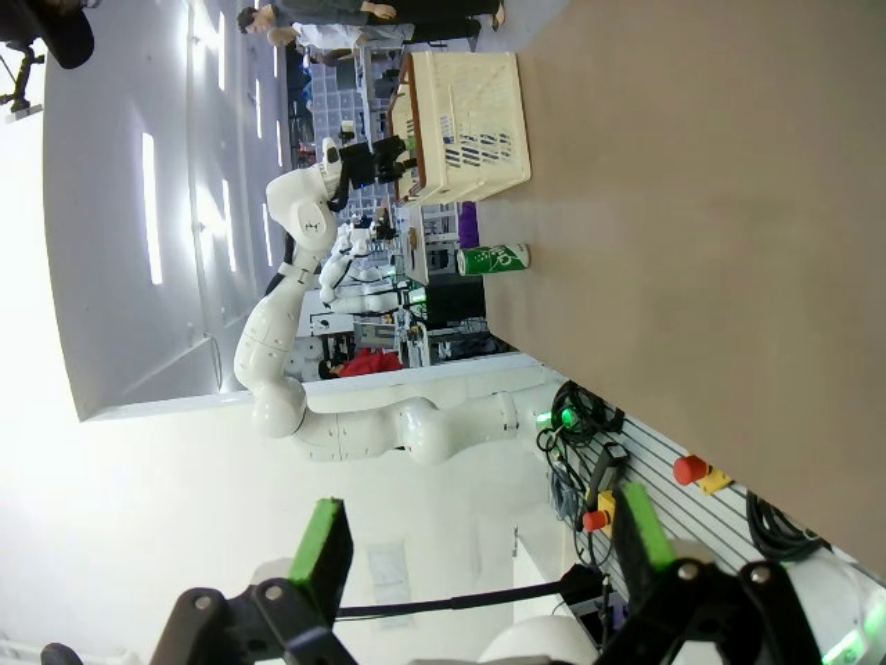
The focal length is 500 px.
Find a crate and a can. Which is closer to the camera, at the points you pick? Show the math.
Crate: pixel (457, 104), depth ≈ 81.8 cm
Can: pixel (500, 256), depth ≈ 93.8 cm
Depths: 81.8 < 93.8
Closer: crate
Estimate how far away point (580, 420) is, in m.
1.028
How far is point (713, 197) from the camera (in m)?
0.429
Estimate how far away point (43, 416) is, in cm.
178.2
